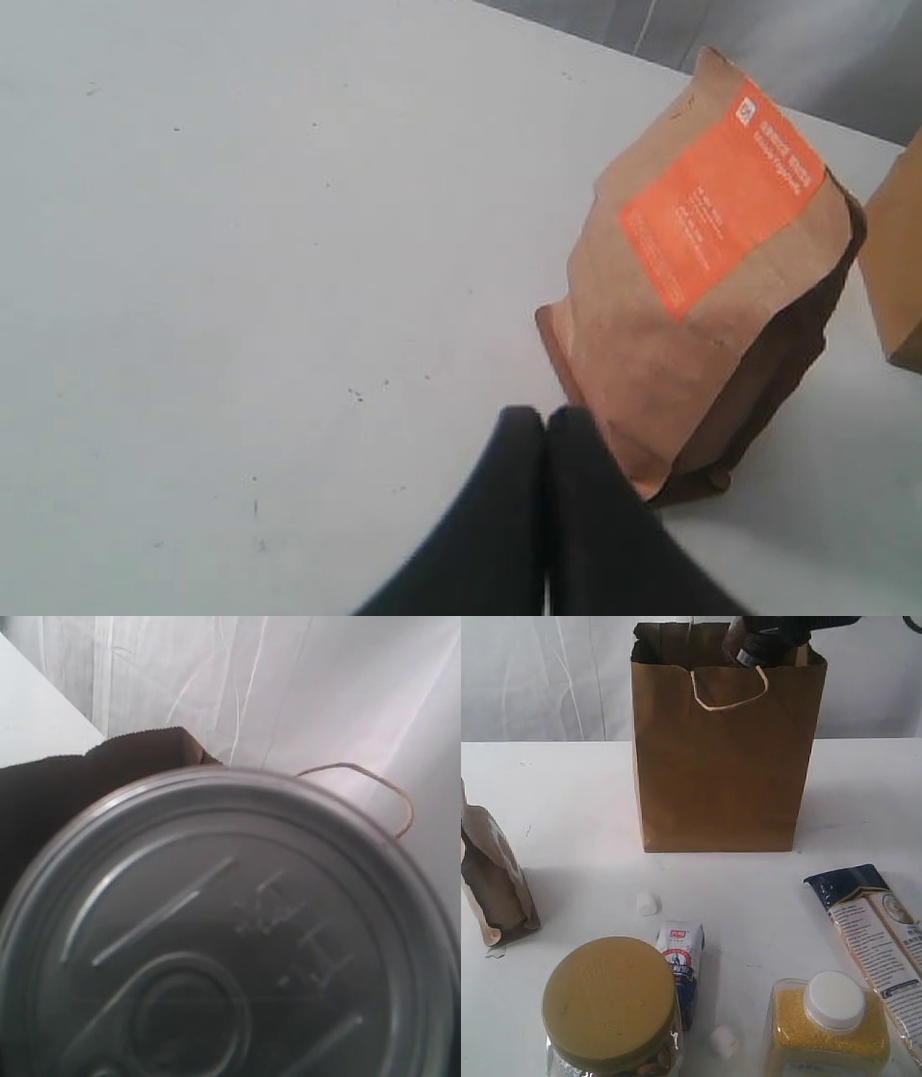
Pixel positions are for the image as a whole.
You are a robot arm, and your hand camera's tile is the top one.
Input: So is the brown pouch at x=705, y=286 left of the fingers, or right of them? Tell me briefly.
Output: Going by the photo, right.
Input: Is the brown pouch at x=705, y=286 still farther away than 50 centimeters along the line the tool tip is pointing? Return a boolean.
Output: False
